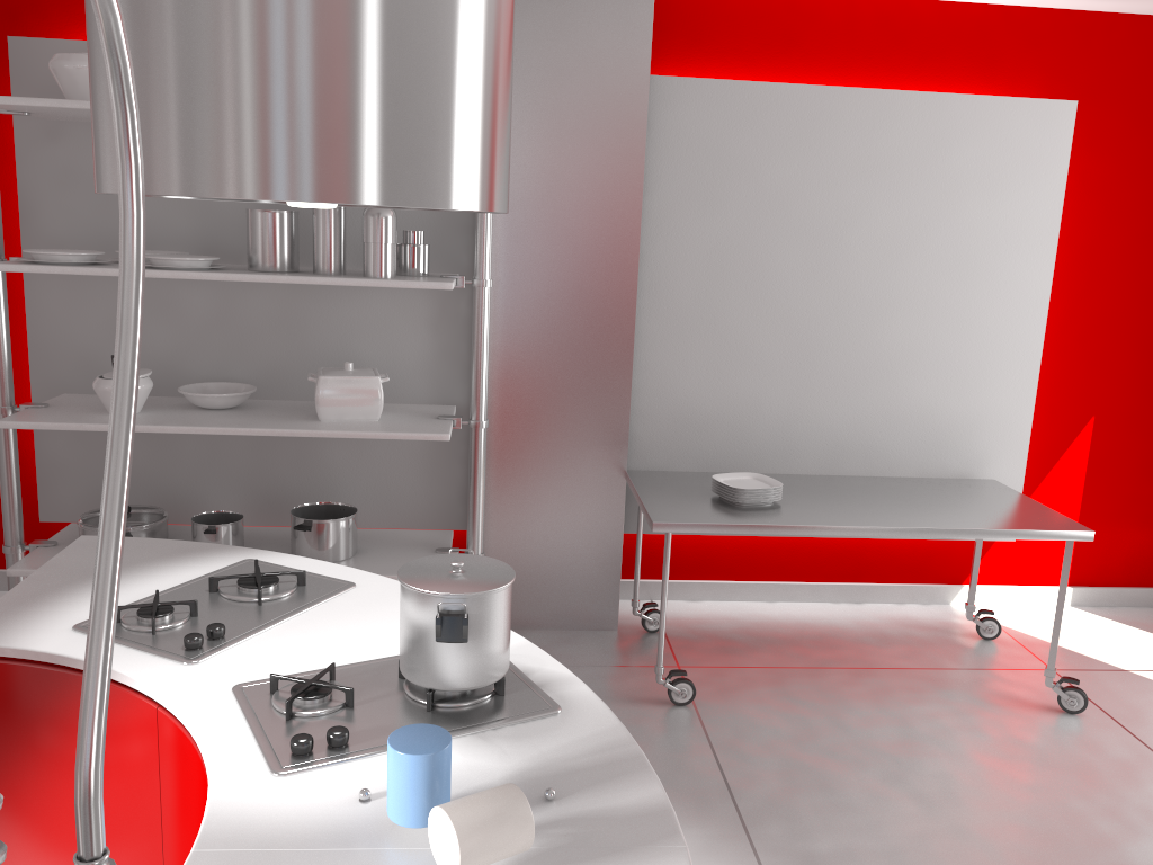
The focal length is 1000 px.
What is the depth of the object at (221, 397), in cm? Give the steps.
Edges: (178, 390), (256, 390)
Physical size ≈ 28.4 cm
Size in pixels = 256 - 178 = 78 px
Distance from the camera = focal length · physical size / size in pixels = 1000 · 28.4 / 78 = 364.1 cm
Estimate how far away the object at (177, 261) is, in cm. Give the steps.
Edges: (144, 259), (217, 261)
Physical size ≈ 24.4 cm
Size in pixels = √((217 - 144)² + (261 - 259)²) = 73 px
Distance from the camera = focal length · physical size / size in pixels = 1000 · 24.4 / 73 = 334.2 cm
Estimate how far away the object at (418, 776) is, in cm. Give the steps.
Edges: (419, 723), (418, 828)
Physical size ≈ 13.3 cm
Size in pixels = √((419 - 418)² + (828 - 723)²) = 105 px
Distance from the camera = focal length · physical size / size in pixels = 1000 · 13.3 / 105 = 126.7 cm
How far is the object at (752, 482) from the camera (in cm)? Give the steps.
Edges: (713, 482), (782, 483)
Physical size ≈ 25.2 cm
Size in pixels = √((782 - 713)² + (483 - 482)²) = 69 px
Distance from the camera = focal length · physical size / size in pixels = 1000 · 25.2 / 69 = 365.2 cm
